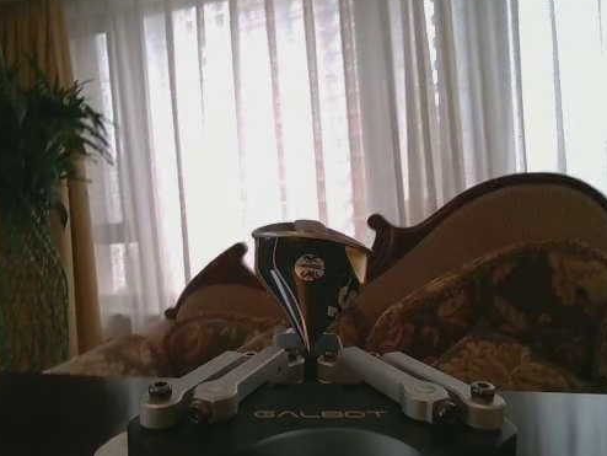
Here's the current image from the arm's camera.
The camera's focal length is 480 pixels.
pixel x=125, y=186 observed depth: 266 centimetres
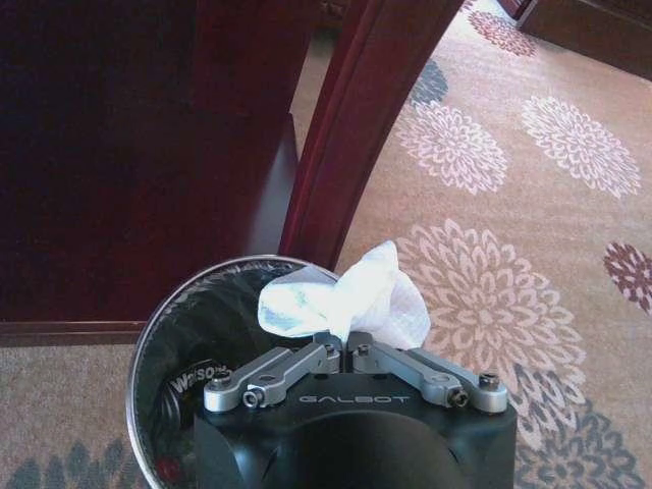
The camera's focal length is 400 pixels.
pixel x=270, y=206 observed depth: 66 centimetres
